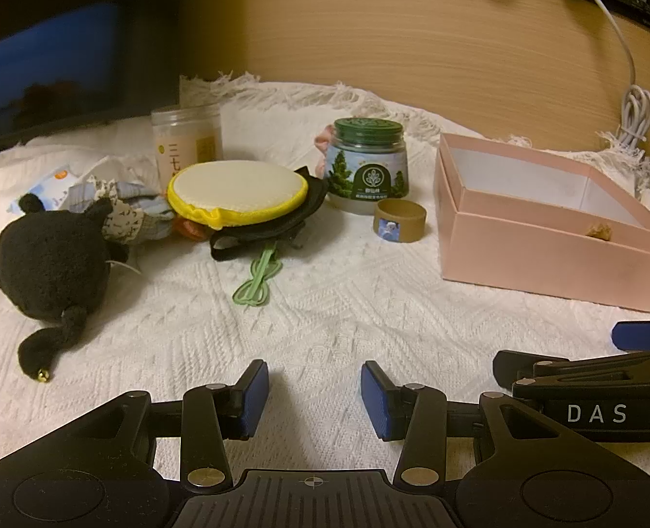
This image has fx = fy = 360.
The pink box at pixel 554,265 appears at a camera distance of 215 millimeters.
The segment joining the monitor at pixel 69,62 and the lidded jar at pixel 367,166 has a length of 528 millimeters.
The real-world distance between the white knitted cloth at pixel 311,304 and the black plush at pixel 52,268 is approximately 160 millimeters.
